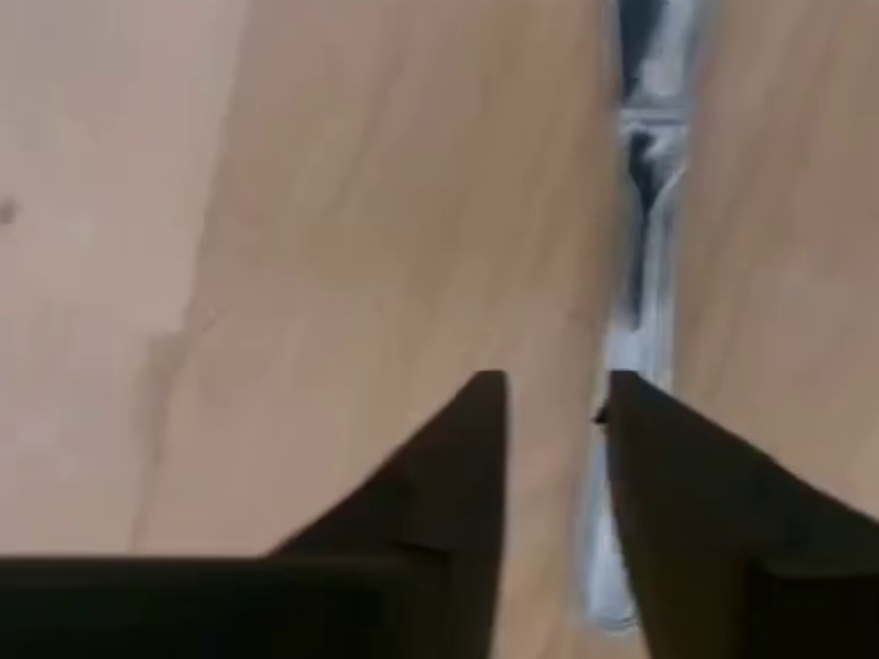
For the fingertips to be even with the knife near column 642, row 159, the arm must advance 3.9 cm.
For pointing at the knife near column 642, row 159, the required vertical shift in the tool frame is up.
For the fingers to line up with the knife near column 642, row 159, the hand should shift 1.6 cm to the right.
